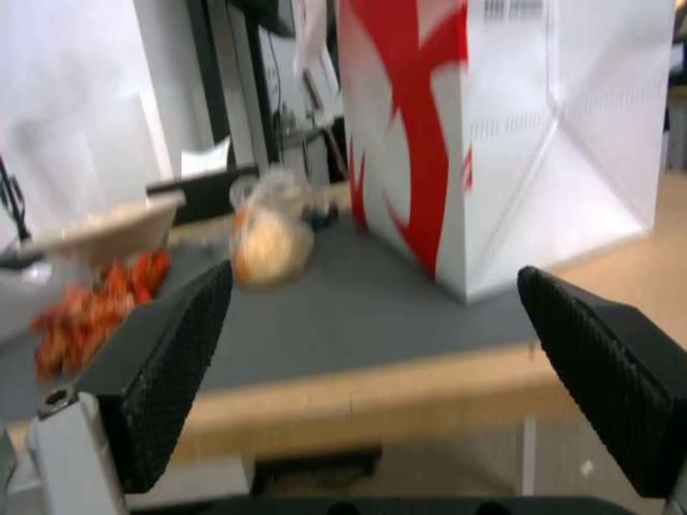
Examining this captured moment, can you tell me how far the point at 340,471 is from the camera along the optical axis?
1.174 meters

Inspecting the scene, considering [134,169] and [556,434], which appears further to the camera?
[556,434]

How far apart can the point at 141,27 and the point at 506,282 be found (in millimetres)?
942

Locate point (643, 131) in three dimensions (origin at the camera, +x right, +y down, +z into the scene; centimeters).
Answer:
(25.7, -8.1, 29.4)

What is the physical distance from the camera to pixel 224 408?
0.227 m

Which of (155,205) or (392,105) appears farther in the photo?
(155,205)

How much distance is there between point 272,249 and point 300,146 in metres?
1.592

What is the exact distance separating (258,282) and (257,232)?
0.041m

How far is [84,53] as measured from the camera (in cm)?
80.8

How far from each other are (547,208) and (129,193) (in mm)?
934

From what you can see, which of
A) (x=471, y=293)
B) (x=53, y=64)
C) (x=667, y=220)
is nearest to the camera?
(x=471, y=293)

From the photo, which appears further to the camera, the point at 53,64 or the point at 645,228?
the point at 53,64

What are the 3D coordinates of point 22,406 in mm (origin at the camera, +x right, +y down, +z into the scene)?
(-253, 88, 274)

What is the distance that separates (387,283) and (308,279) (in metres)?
0.093

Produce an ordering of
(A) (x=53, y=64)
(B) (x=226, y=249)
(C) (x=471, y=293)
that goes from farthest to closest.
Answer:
(A) (x=53, y=64) > (B) (x=226, y=249) > (C) (x=471, y=293)

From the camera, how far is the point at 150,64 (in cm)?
85.4

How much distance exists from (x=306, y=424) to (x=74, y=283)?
0.380 meters

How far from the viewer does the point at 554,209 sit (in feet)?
0.923

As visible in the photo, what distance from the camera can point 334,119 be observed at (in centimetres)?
266.5

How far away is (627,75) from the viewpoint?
28.0 centimetres

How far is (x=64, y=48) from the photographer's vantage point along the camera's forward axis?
31.86 inches

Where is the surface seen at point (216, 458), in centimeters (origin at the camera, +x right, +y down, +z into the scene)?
(-8.1, 9.6, 22.1)

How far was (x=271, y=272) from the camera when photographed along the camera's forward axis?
37.3cm
